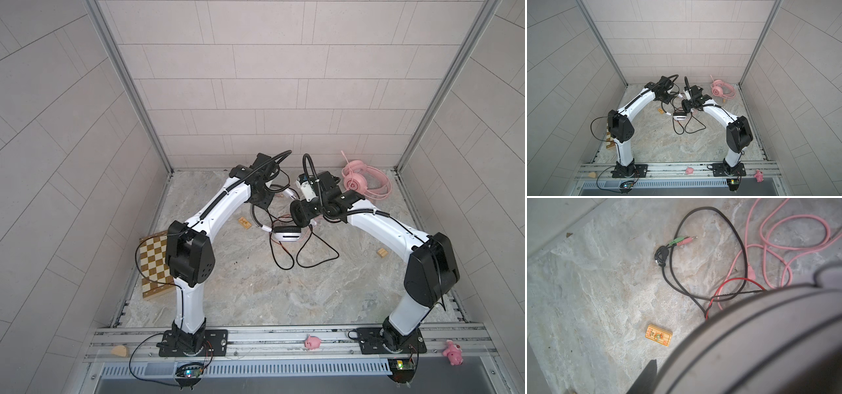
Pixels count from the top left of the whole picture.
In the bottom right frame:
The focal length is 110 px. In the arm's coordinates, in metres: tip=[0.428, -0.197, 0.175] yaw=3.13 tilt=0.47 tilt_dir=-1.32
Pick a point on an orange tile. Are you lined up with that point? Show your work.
Orange tile: at (659, 335)
Where the gripper would land: (687, 324)
Offset right in the image ≈ -0.064 m
Offset up in the image ≈ -0.023 m
Image right, in the arm's axes = (cos(yaw), sin(yaw)) = (cos(3.13), sin(3.13)) = (-1.000, 0.012)
Image up, in the arm's axes = (-sin(yaw), cos(yaw)) = (-0.012, -1.000)
Move = offset right · image right + offset up · image up = -0.064 · (-1.000, 0.012) + (-0.023) · (-0.012, -1.000) = (0.064, 0.022) m
Goal = tip + move = (0.428, -0.197) + (0.064, 0.022) = (0.492, -0.175) m
Distance to move = √(0.064² + 0.022²) = 0.068 m
Lined up (within 0.02 m)? 0.068 ≥ 0.02, so no
